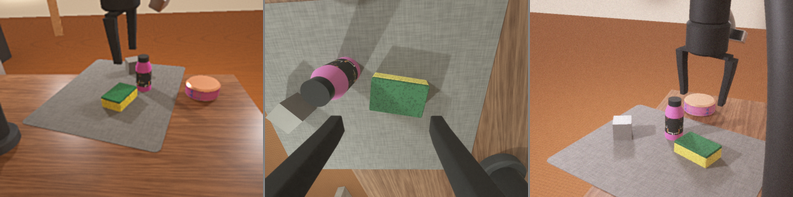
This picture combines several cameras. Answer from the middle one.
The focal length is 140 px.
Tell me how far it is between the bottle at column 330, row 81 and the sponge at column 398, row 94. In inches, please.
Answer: roughly 3.8 in
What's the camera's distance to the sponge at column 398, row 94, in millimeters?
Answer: roughly 216 mm
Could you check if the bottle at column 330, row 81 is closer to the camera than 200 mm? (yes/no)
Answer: yes
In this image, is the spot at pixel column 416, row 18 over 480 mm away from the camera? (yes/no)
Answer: no
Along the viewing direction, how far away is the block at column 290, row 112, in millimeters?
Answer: roughly 223 mm
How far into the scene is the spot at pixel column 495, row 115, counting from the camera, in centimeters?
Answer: roughly 26.0 cm
